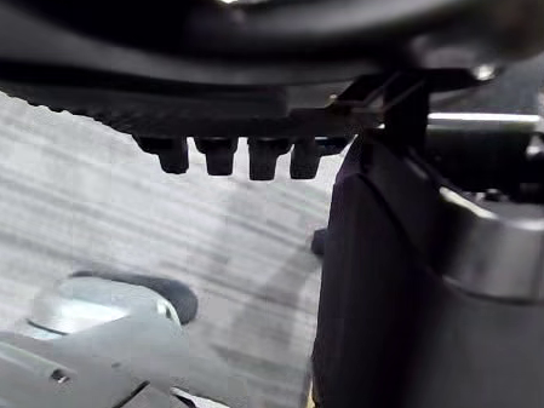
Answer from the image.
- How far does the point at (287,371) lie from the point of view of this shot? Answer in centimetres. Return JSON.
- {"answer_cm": 63.0}
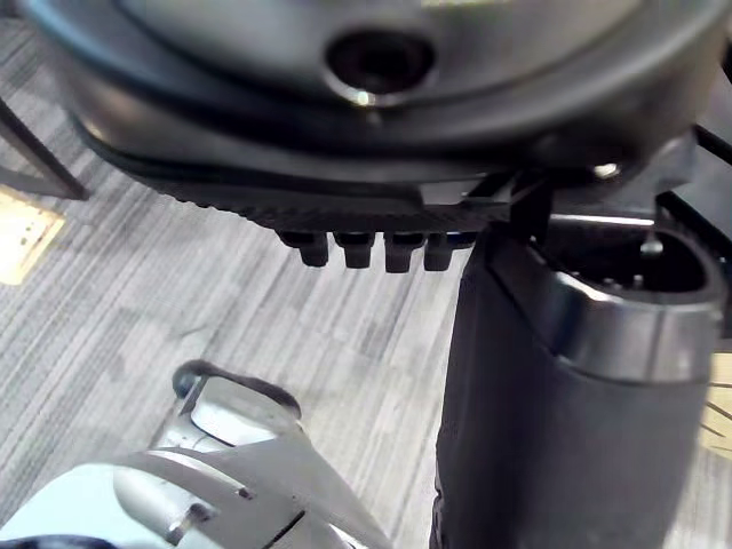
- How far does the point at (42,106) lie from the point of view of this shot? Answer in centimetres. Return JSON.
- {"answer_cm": 52.3}
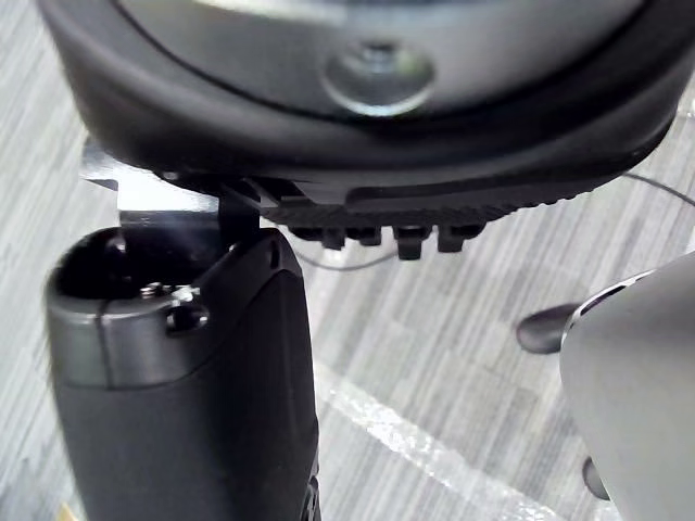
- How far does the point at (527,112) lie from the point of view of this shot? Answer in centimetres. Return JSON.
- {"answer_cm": 5.0}
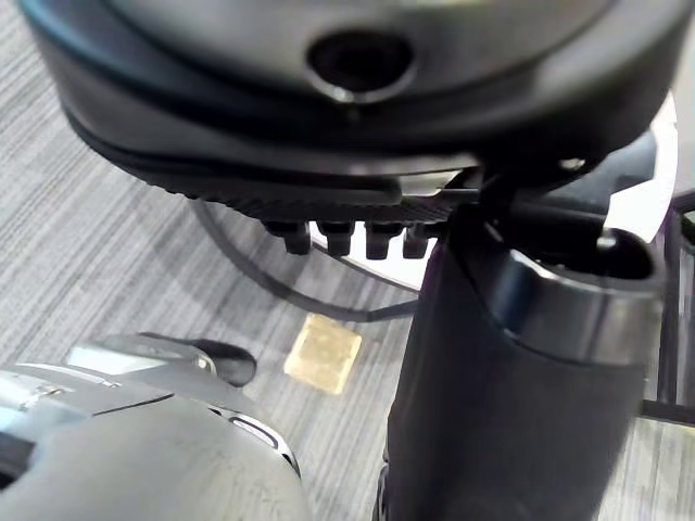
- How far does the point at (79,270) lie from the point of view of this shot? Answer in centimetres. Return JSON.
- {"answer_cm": 54.3}
